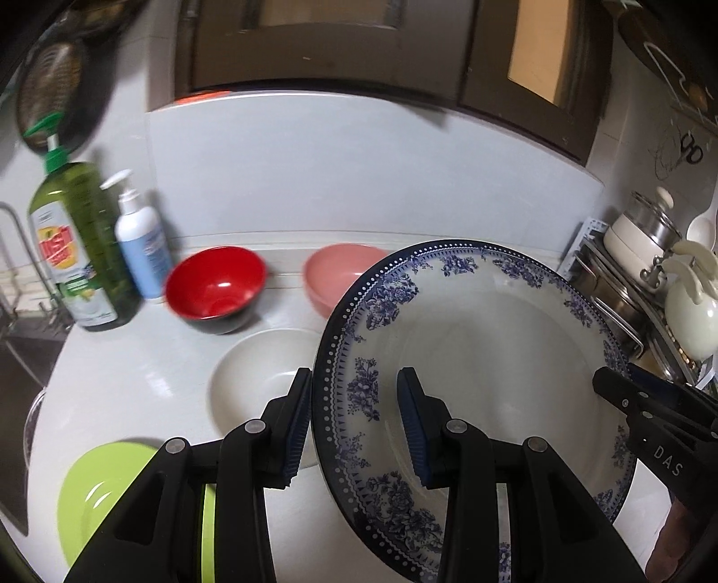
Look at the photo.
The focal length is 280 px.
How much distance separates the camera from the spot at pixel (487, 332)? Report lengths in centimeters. 15.4 centimeters.
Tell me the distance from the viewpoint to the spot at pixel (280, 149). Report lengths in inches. 10.8 inches.
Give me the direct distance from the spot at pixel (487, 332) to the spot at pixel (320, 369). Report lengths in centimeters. 10.3 centimeters.
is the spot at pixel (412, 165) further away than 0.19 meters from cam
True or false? True.
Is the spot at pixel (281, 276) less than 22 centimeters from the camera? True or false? False.
